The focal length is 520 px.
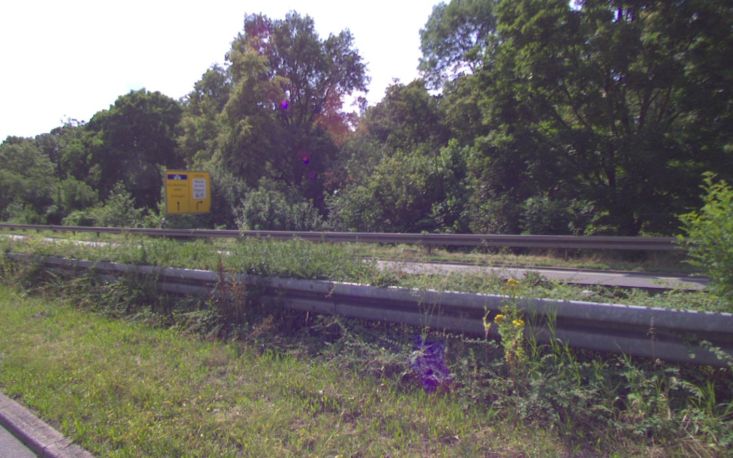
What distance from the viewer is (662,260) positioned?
13.5 metres

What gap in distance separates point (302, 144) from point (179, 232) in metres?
14.0

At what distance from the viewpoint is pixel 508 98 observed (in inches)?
639

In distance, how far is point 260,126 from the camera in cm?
3199

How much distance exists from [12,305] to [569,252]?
12618 millimetres

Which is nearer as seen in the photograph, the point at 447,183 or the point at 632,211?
the point at 632,211

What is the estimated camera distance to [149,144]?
6211 centimetres

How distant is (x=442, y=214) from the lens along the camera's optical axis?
67.7ft

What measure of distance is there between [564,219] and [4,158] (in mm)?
77307

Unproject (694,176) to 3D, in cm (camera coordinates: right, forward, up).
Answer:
(901, 1503, 142)

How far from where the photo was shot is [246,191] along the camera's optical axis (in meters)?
28.0

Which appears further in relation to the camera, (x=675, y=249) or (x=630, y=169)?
(x=630, y=169)

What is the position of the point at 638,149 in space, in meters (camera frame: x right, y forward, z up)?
(7.47, 14.92, 2.15)

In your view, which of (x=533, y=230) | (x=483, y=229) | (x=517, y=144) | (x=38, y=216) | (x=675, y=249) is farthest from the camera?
(x=38, y=216)

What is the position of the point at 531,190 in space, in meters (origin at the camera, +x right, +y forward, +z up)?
(5.21, 16.85, 1.19)

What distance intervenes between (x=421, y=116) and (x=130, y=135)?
37506 mm

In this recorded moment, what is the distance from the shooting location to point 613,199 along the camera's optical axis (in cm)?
1565

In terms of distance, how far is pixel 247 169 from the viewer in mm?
32825

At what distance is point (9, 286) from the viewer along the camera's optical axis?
28.7 feet

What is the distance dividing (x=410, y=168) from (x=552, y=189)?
240 inches

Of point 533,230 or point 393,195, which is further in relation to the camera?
point 393,195

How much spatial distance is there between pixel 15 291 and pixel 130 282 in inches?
132

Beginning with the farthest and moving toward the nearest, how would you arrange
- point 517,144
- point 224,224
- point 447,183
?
point 224,224 → point 447,183 → point 517,144
